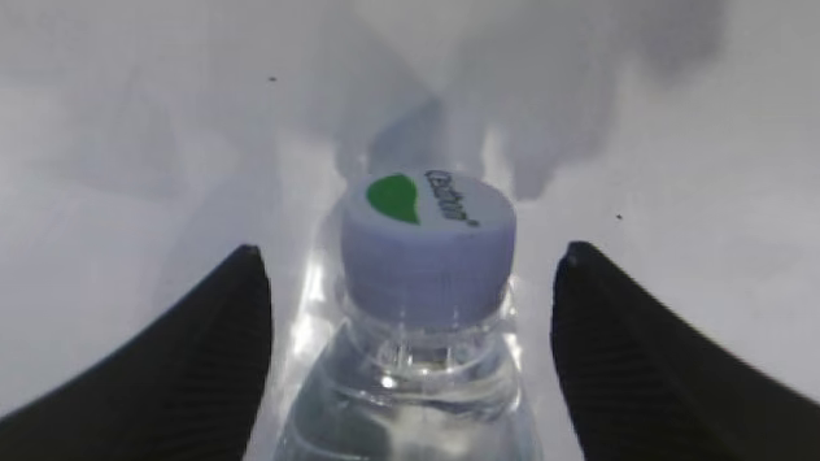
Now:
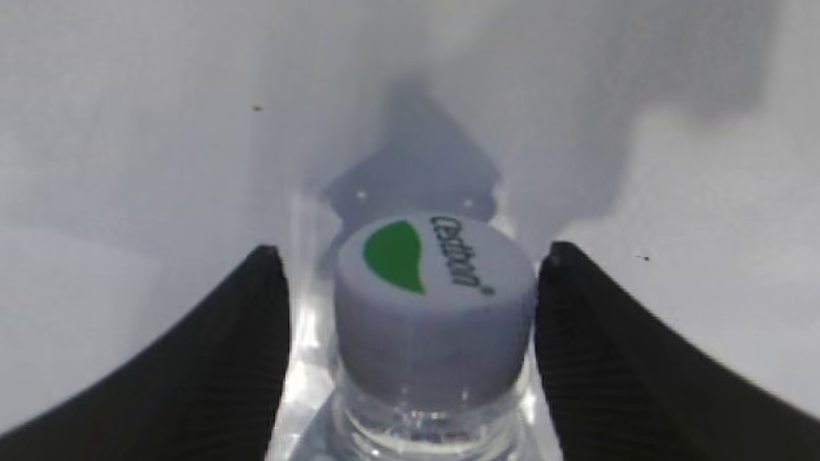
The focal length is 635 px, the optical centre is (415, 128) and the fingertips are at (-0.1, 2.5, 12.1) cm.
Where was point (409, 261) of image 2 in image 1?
[406, 202]
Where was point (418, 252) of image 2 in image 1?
[414, 195]
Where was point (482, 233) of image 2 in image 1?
[469, 183]
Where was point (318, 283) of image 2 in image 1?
[324, 241]
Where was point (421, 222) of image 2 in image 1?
[416, 175]
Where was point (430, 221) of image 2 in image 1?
[424, 174]
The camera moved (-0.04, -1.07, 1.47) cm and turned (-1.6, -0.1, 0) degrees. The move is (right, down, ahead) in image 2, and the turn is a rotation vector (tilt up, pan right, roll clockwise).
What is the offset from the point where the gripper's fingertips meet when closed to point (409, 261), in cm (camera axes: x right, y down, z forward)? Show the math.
Same point in image 1: (406, 202)
Lens distortion: small
Without the rotation = (406, 202) rotated by (1.6, 0.1, 0) degrees = (407, 184)
Parallax in y = 184 - 261 = -77 px
Pixels from centre = 184 - 128 = 56 px
Depth = (focal length * move down - pixels from centre * move ahead) / parallax = (635 * (-1.07) - 56 * 1.47) / (-77) = (-679.45 - 82.32) / (-77) = -761.77 / (-77) = 9.9 cm
Right of the camera = (x - centre x) * depth / focal length = (409 - 415) * 9.9 / 635 = -0.1 cm
Down from the camera = (y - centre y) * depth / focal length = (261 - 128) * 9.9 / 635 = 2.1 cm
Offset = (right, down, depth) - fingertips = (-0.1, 2.1, 9.9) - (-0.1, 2.5, 12.1) = (0.0, -0.4, -2.2) cm
Between the fingers? maybe
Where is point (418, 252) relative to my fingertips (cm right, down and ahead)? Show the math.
Same point in image 1: (414, 195)
Lens distortion: small
Without the rotation = (414, 195) rotated by (1.6, 0.1, 0) degrees = (415, 177)
Parallax in y = 177 - 252 = -75 px
Pixels from centre = 177 - 128 = 49 px
Depth = (focal length * move down - pixels from centre * move ahead) / parallax = (635 * (-1.07) - 49 * 1.47) / (-75) = (-679.45 - 72.03) / (-75) = -751.48 / (-75) = 10.0 cm
Right of the camera = (x - centre x) * depth / focal length = (418 - 415) * 10.0 / 635 = 0.0 cm
Down from the camera = (y - centre y) * depth / focal length = (252 - 128) * 10.0 / 635 = 2.0 cm
Offset = (right, down, depth) - fingertips = (0.0, 2.0, 10.0) - (-0.1, 2.5, 12.1) = (0.1, -0.5, -2.1) cm
Between the fingers? maybe
